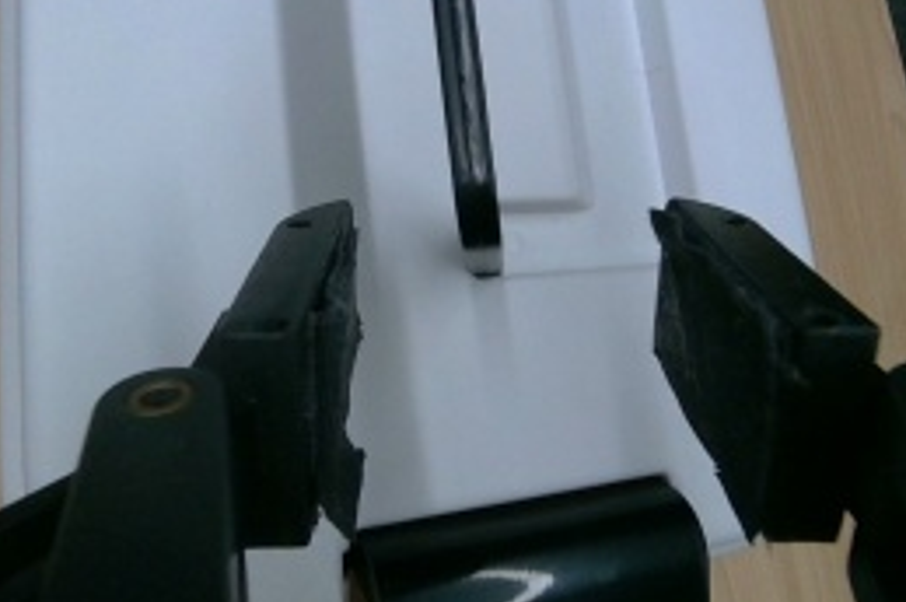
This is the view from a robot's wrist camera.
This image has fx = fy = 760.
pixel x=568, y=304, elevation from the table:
14 centimeters
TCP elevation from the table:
19 centimeters
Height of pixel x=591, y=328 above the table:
14 centimeters
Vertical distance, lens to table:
29 centimeters
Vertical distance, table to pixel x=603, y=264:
14 centimeters
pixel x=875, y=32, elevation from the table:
0 centimeters
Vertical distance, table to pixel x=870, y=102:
0 centimeters
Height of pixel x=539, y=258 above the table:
14 centimeters
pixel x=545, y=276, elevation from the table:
14 centimeters
